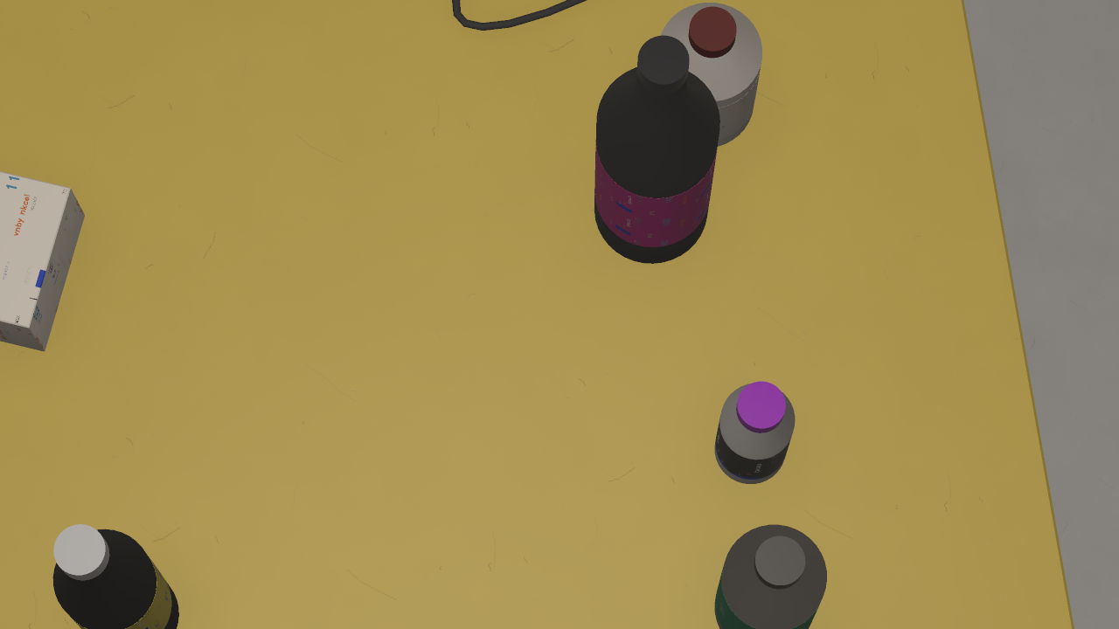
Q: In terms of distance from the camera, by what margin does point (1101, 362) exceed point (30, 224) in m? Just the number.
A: 0.85
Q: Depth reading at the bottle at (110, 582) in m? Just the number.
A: 1.88
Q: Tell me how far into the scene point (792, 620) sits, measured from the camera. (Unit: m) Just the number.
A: 1.93
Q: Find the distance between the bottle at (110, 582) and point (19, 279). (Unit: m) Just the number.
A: 0.26
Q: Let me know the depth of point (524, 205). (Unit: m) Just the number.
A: 2.13
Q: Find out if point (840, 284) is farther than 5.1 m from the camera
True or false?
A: False
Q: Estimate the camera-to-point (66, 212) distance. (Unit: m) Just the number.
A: 2.07
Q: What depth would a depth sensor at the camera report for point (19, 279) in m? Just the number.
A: 2.05
